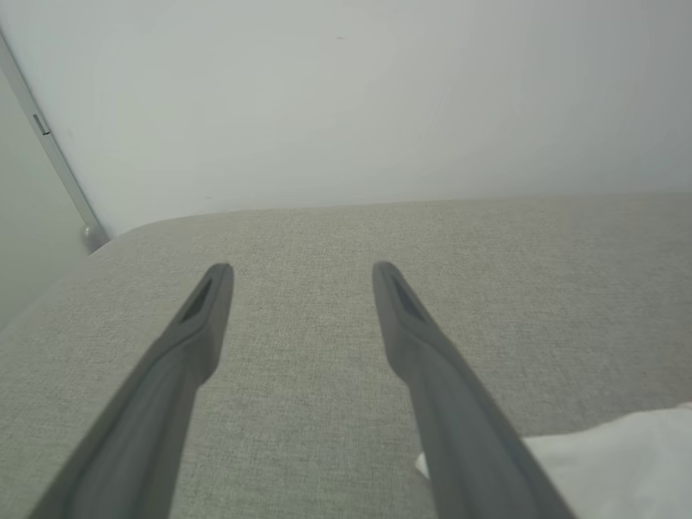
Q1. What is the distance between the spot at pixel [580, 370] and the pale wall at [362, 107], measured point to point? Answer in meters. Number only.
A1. 0.447

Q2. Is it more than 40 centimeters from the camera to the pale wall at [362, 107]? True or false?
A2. true

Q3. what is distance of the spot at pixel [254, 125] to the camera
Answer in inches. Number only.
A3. 21.8

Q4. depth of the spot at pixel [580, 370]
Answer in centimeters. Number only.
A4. 19.8

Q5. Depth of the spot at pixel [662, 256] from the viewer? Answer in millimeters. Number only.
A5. 271

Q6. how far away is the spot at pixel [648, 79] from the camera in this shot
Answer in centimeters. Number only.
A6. 46.8

